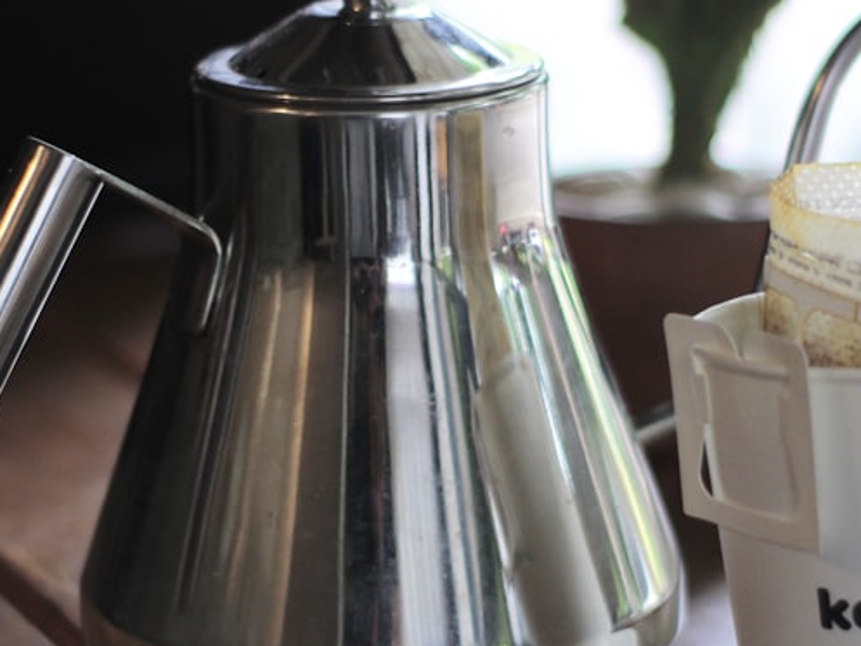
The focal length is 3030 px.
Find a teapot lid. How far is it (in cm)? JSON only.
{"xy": [366, 37], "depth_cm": 68.1}
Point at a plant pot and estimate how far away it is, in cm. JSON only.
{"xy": [657, 260], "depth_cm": 83.2}
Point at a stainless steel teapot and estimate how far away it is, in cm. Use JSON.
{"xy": [331, 395], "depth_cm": 67.0}
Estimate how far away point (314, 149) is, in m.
0.672
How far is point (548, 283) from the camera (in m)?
0.698
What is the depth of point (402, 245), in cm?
67.7
